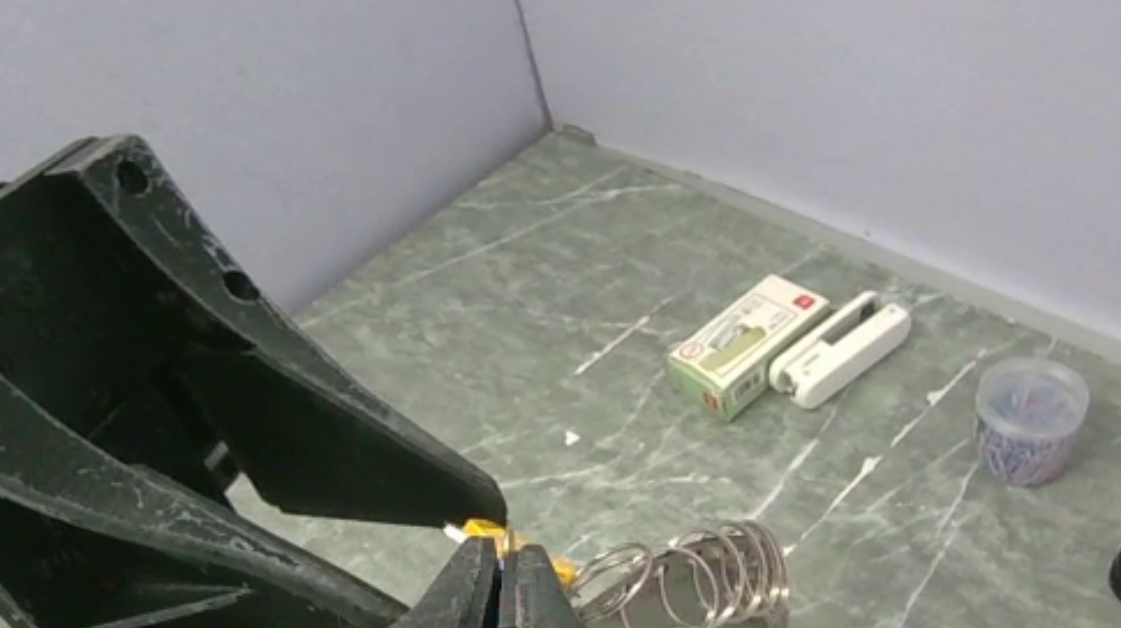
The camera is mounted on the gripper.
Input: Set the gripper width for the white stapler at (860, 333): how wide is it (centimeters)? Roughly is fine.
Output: 5 cm
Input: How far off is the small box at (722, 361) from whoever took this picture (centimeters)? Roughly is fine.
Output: 63 cm
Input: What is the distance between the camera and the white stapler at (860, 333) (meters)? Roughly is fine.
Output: 0.63 m
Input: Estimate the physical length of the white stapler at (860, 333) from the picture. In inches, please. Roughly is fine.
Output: 4 in
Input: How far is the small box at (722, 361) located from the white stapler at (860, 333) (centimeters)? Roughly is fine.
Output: 10 cm
